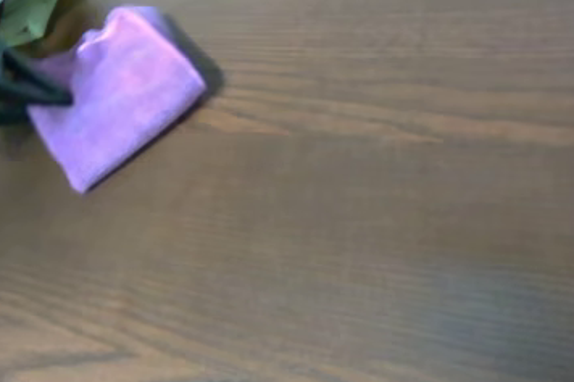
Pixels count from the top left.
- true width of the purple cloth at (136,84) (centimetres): 13.1
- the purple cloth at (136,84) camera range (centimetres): 41.2
